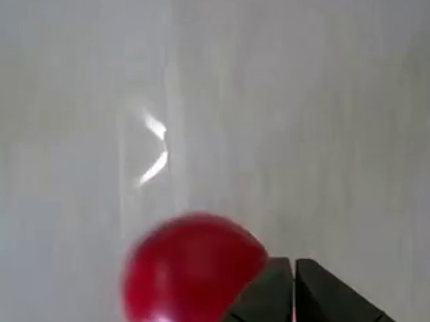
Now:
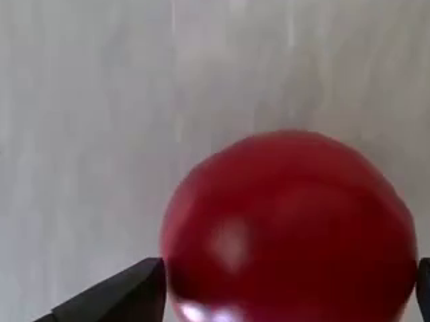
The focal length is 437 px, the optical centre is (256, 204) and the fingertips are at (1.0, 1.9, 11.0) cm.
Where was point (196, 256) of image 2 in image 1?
[143, 291]
